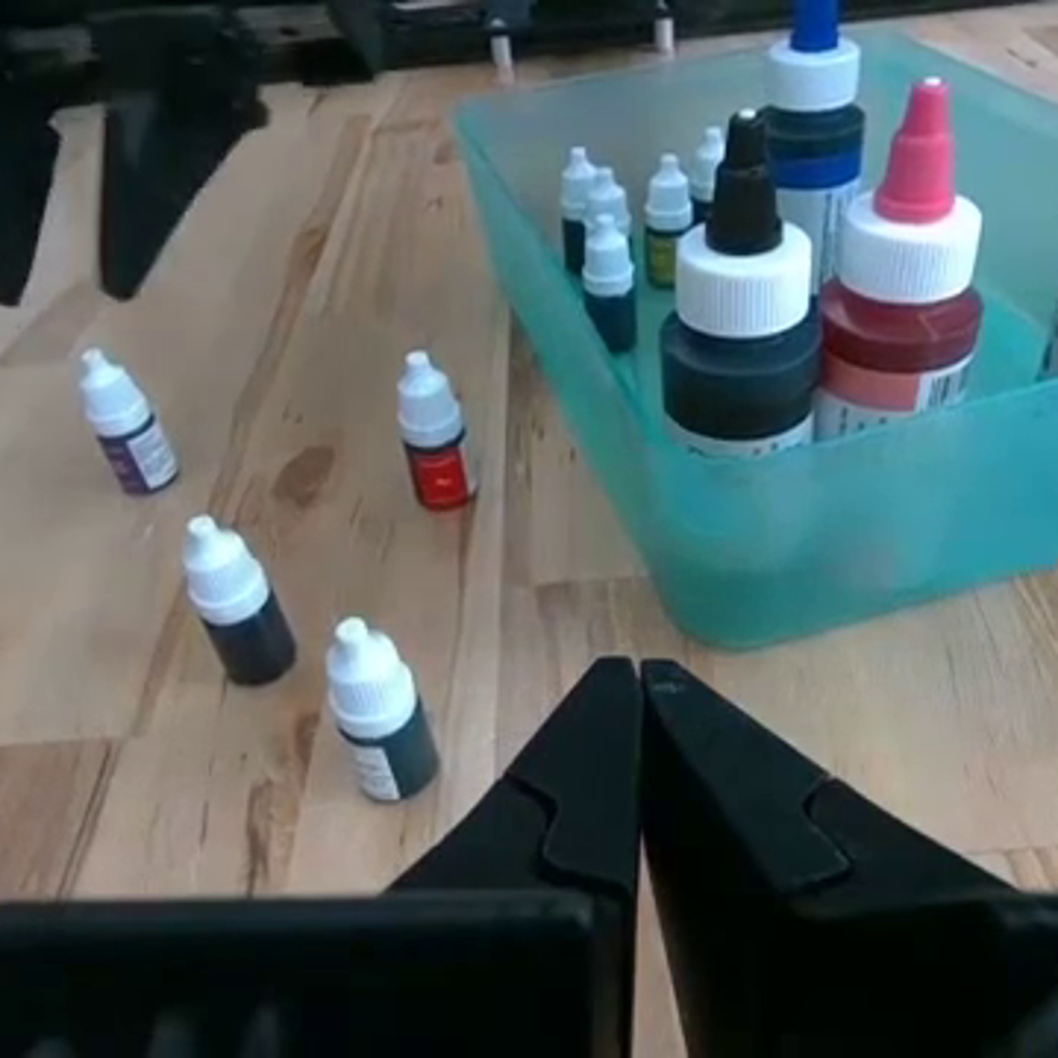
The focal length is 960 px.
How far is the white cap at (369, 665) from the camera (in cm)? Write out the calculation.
True span: about 2.4 cm
Edge pixels: (366, 625), (376, 737)
Apparent span = sqrt((376 - 366)^2 + (737 - 625)^2) = 112 px
Depth = focal length * true span / apparent span = 960 * 2.4 / 112 = 20.6 cm
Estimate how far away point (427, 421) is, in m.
0.273
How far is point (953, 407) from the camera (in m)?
0.193
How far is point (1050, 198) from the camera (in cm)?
30.3
